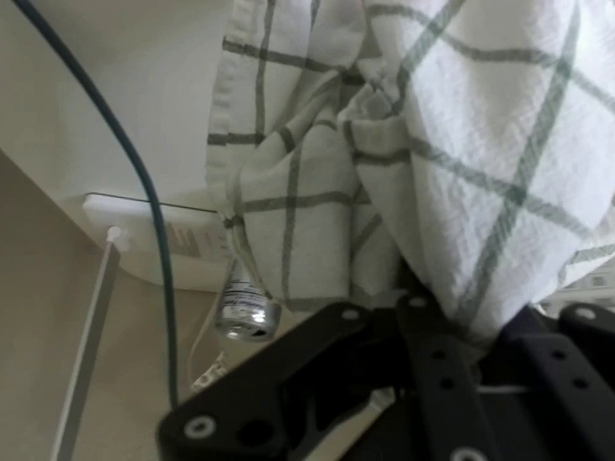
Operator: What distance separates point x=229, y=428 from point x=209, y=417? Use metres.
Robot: 0.005 metres
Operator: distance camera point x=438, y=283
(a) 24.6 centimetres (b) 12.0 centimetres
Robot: (b) 12.0 centimetres
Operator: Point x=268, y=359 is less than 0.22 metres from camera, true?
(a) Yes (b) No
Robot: (a) Yes
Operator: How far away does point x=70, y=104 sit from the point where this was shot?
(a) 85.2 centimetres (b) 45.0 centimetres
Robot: (b) 45.0 centimetres
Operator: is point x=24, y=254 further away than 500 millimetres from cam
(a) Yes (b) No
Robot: (a) Yes
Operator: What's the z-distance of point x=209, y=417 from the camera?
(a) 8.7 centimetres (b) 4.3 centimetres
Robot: (a) 8.7 centimetres
